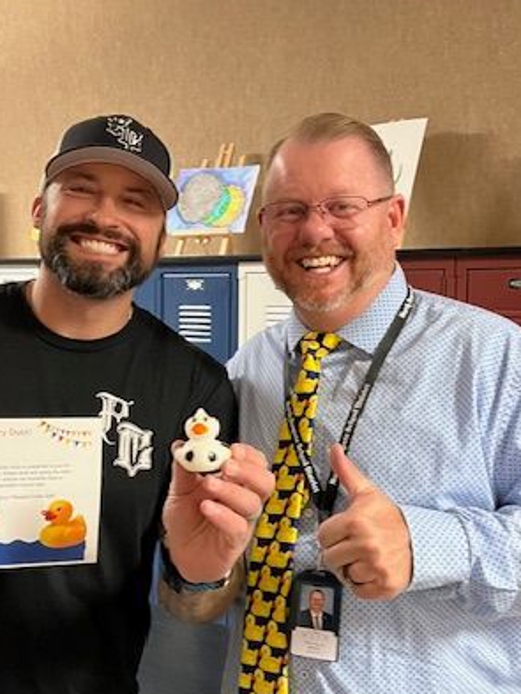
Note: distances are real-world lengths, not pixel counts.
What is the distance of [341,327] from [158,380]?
13.6 inches

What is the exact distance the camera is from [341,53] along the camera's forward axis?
3.70 metres

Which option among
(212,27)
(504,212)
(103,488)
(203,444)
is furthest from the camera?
(212,27)

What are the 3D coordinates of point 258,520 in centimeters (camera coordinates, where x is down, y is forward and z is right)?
(30, 141, 0)

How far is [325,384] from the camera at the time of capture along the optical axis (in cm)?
145

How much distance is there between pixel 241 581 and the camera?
1425 mm

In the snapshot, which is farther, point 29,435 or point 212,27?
point 212,27

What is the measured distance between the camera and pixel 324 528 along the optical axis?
1.17 m

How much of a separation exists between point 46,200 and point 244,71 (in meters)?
2.80

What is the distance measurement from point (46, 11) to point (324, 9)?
1888mm

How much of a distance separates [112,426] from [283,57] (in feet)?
9.80

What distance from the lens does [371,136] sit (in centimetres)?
151

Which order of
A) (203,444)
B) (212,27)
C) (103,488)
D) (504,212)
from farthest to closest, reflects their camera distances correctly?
1. (212,27)
2. (504,212)
3. (103,488)
4. (203,444)

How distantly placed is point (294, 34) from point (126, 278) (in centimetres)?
286

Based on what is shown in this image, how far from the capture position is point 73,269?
4.37 feet

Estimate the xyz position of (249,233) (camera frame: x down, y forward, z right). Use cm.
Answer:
(-55, 401, -5)

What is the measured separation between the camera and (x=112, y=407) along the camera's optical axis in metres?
1.33

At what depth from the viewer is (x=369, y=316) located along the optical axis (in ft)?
4.81

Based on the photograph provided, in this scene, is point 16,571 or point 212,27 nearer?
point 16,571

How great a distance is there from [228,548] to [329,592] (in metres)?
0.21

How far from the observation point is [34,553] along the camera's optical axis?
123 cm

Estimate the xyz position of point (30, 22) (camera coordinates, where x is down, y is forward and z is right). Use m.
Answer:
(-1.93, 4.84, -1.36)
